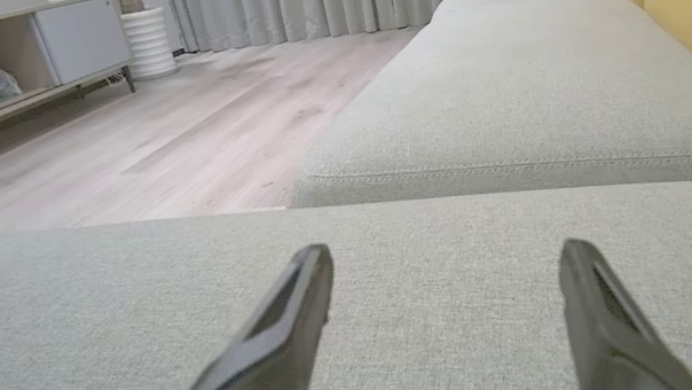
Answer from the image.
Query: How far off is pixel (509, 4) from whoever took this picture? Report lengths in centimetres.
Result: 140.0
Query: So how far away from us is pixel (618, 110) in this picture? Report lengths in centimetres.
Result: 58.5
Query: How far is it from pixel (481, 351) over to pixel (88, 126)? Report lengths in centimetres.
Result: 259.2
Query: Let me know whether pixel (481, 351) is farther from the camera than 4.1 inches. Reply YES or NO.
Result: YES
